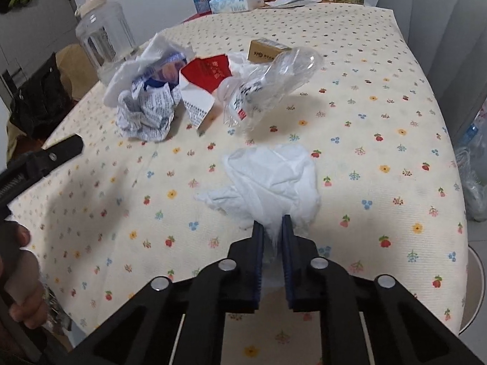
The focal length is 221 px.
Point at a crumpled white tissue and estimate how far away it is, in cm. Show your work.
Location: (273, 177)
Edge pixels: (225, 157), (316, 214)
Size in the image = sqrt((316 - 225)^2 + (214 - 157)^2) = 107 px
Physical size ≈ 7.4 cm
Depth = focal length * physical size / size in the image = 221 * 7.4 / 107 = 15.3 cm
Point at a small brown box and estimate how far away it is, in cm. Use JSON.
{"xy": [265, 49], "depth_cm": 22.5}
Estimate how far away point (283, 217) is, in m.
0.12
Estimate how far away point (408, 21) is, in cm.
48.5
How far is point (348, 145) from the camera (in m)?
0.17
